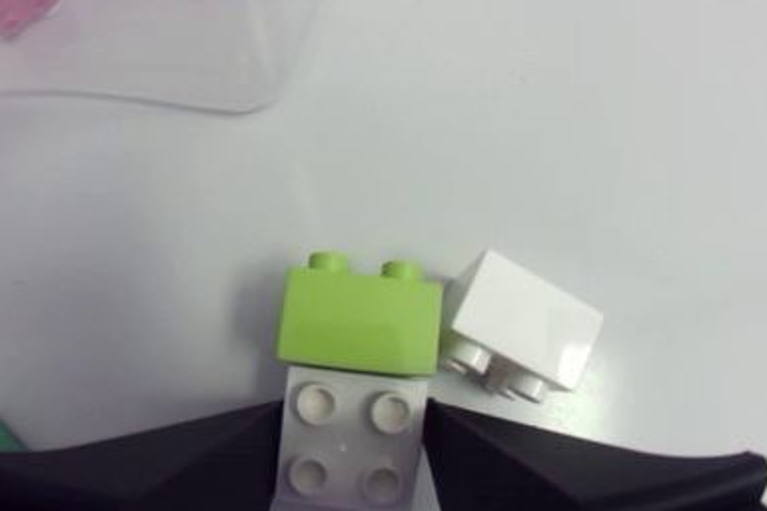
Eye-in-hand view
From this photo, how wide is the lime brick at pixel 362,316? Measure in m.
0.019 m.
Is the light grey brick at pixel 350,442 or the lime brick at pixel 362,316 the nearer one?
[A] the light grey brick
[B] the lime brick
[B] the lime brick
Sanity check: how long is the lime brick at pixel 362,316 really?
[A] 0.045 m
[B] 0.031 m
[B] 0.031 m
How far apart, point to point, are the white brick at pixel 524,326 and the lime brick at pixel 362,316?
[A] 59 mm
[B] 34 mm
[B] 34 mm
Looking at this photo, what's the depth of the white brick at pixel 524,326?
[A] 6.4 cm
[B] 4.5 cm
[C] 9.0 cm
[C] 9.0 cm
